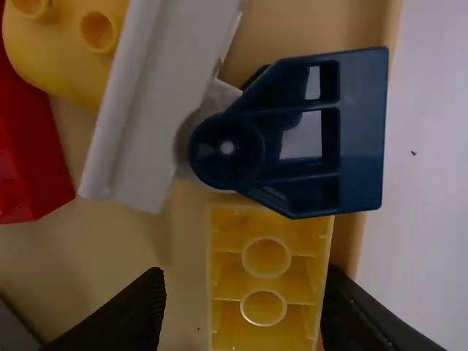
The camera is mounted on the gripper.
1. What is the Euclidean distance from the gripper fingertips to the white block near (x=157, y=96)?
around 6.8cm
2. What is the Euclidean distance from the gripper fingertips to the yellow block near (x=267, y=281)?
around 1.8cm
